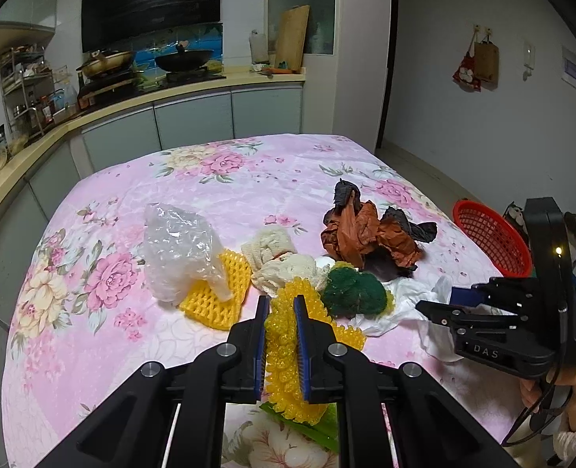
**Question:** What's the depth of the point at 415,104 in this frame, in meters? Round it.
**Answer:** The depth is 1.85 meters.

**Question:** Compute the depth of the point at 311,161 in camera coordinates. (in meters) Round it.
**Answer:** Close to 0.42 meters.

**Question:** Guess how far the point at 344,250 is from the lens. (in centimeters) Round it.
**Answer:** The point at 344,250 sits about 21 centimeters away.

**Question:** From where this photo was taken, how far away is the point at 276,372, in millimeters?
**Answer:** It's roughly 90 millimeters from the lens.

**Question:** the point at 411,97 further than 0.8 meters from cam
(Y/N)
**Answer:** Y.

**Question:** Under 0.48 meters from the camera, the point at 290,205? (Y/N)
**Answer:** Y.

